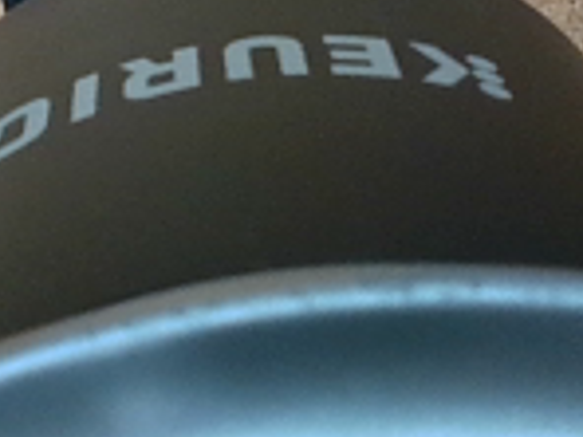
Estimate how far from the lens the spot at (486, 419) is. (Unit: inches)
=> Roughly 2.9 in.
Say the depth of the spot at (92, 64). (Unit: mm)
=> Roughly 128 mm.
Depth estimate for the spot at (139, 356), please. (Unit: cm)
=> Roughly 7.5 cm.
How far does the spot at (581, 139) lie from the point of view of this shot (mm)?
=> Roughly 125 mm.
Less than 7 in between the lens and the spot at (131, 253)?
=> Yes.
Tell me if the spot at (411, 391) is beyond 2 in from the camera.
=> Yes.
